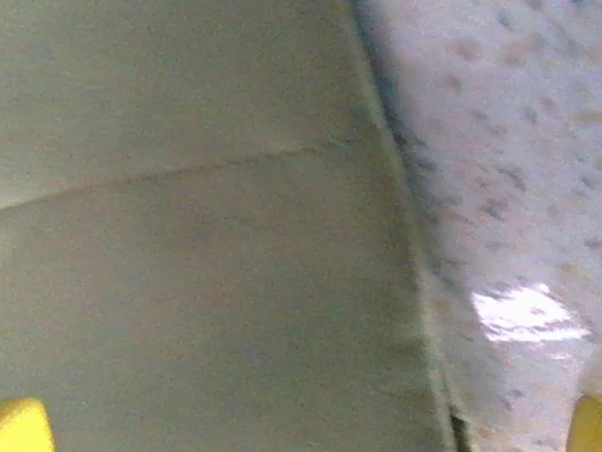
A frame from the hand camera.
How far does the camera sit from pixel (435, 212) (centimetres)? Round it.
9 centimetres
How far does the camera sit from pixel (50, 137) (centimetres)? Round it.
13 centimetres
How far does the camera sit from pixel (345, 407) (centimetres)? Round it.
12 centimetres
How far does the camera sit from pixel (126, 200) (centimetres)? Round it.
12 centimetres
How far does the camera sit from pixel (549, 268) (centimetres)? Round it.
9 centimetres
